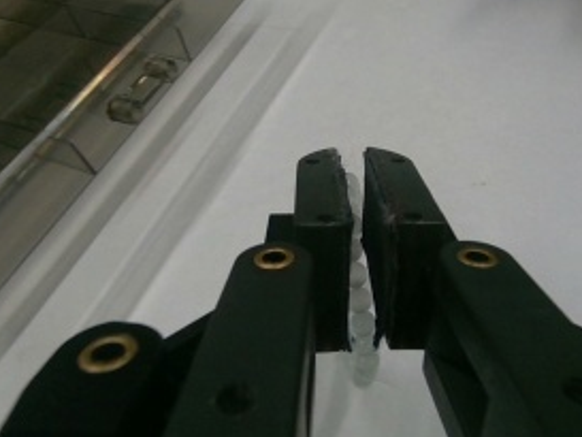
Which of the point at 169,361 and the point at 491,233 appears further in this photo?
the point at 491,233

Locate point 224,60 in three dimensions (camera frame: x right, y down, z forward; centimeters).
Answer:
(-3.8, -9.1, 27.0)

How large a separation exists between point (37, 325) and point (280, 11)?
218 millimetres

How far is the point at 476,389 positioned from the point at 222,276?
0.13 meters

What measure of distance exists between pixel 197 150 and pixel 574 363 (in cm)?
20.2

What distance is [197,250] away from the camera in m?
0.20

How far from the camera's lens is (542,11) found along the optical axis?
0.24m

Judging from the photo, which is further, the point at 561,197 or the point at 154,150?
the point at 154,150

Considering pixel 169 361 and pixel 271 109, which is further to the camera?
pixel 271 109

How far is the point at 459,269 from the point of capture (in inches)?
2.89

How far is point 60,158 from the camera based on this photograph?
175 mm

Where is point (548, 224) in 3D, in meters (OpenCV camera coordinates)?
(0.096, 0.002, 0.166)

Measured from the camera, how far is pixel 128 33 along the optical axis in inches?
10.95

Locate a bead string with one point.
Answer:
(361,316)

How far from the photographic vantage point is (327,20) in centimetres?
27.2

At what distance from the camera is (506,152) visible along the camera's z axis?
188mm

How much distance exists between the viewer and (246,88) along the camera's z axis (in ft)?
0.82

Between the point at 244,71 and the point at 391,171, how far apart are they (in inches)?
6.94
